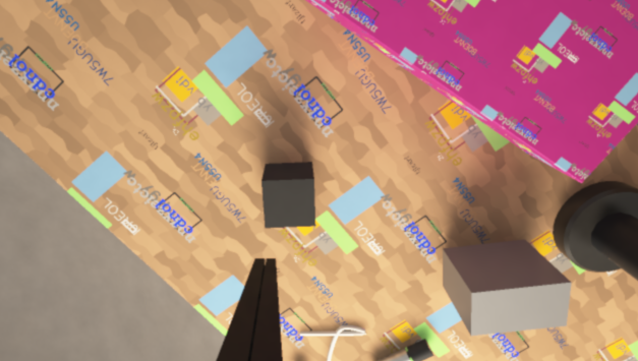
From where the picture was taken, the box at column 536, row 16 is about 0.258 meters away.
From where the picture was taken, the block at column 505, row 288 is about 0.343 meters away.
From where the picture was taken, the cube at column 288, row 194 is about 0.328 meters away.
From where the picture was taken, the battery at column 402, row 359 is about 0.436 meters away.
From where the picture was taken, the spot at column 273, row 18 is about 0.317 meters away.
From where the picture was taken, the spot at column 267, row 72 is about 0.332 meters away.
